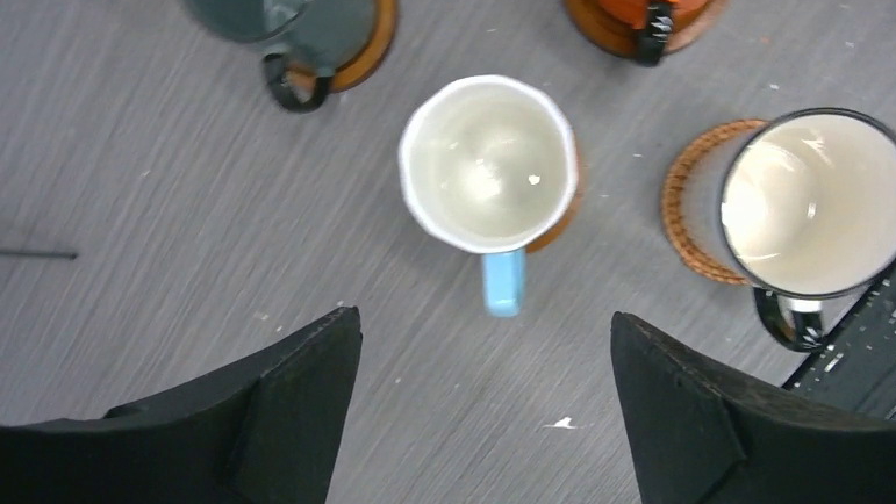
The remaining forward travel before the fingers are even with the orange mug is 17.5 centimetres.
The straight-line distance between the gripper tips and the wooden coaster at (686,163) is 23.6 centimetres.
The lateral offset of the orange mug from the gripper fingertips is 8.4 centimetres right.
